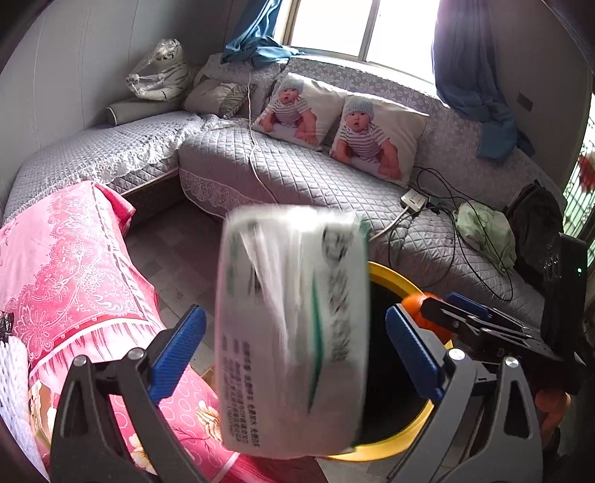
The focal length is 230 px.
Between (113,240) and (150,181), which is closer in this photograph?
(113,240)

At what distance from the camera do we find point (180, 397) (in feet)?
0.517

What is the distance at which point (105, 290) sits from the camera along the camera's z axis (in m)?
0.195

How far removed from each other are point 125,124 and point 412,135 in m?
1.664

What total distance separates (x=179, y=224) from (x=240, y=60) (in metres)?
1.187

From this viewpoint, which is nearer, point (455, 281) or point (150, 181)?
point (455, 281)

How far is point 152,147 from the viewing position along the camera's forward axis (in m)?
0.801

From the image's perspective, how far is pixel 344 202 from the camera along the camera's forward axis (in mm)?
653

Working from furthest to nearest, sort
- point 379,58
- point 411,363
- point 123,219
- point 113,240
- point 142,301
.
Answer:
1. point 379,58
2. point 123,219
3. point 113,240
4. point 142,301
5. point 411,363

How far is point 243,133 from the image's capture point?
988 millimetres

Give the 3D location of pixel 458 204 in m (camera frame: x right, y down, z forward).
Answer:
(0.764, -0.175, 0.878)

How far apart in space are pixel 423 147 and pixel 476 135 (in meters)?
0.318

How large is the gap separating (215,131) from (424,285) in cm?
109.1

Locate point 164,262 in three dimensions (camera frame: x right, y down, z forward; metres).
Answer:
(-0.580, 0.093, 0.876)

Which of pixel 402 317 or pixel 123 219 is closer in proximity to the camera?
pixel 402 317

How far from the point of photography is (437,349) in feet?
0.234

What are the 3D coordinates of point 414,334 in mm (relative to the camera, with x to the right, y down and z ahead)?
(50, 40, 83)

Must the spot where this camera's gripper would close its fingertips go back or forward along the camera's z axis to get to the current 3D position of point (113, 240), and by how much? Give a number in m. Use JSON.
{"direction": "forward", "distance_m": 0.176}

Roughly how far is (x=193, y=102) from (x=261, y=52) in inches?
22.92

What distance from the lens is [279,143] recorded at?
0.987m

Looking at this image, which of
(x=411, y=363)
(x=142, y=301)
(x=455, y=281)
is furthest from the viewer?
(x=455, y=281)

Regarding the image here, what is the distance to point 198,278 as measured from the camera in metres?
0.859

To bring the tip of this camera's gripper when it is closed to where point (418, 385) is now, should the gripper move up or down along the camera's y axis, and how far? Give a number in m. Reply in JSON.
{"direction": "down", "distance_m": 0.023}

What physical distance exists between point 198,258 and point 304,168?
584 mm

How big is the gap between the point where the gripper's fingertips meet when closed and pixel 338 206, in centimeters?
53.3

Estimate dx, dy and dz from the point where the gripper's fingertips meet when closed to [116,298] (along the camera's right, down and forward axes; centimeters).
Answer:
(-21.4, 3.3, 7.1)

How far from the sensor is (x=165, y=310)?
2.384 feet
